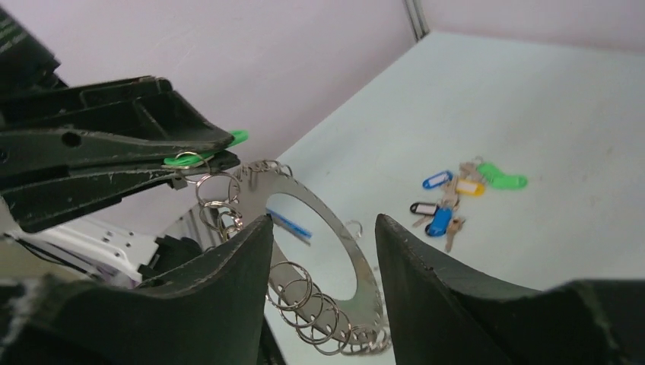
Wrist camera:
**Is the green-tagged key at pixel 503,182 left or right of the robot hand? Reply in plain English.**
The answer is right.

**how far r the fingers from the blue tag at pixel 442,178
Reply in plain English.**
It measures 0.415 m.

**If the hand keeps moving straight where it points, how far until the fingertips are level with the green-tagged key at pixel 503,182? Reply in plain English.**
About 0.215 m.

